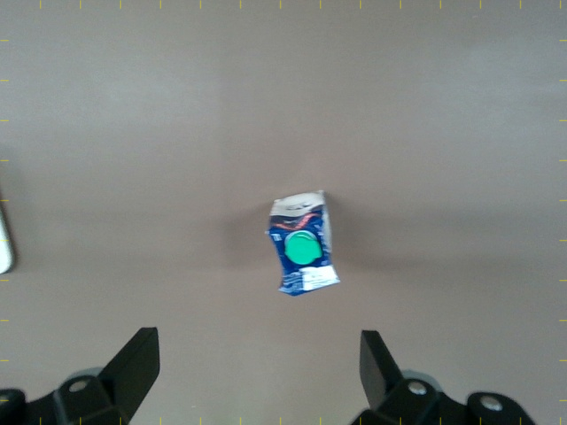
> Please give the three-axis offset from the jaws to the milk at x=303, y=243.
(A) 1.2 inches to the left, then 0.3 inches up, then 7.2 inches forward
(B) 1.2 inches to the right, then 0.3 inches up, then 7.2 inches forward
B
